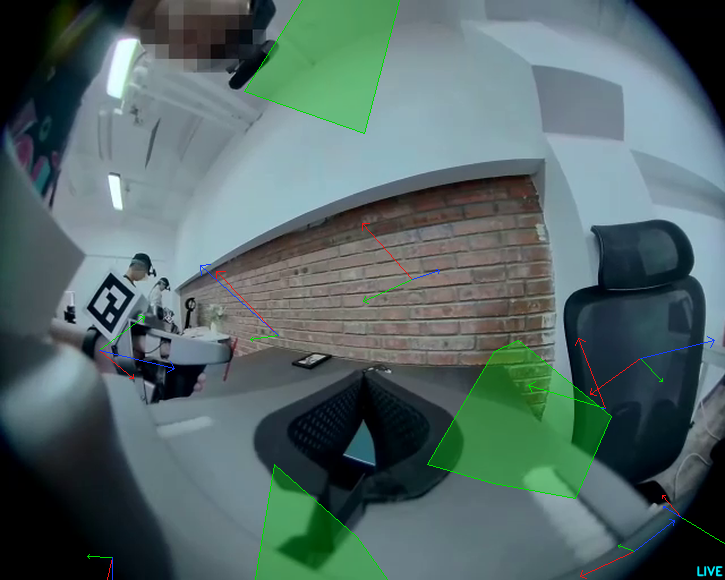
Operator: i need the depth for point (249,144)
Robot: approximately 1046 millimetres
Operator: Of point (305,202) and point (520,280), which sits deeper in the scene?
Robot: point (305,202)
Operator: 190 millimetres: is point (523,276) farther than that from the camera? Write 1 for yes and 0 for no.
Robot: 1
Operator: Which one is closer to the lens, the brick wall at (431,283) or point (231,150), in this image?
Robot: the brick wall at (431,283)
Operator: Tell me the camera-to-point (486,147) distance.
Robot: approximately 370 millimetres
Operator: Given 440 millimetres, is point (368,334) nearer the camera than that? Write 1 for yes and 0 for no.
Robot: 0
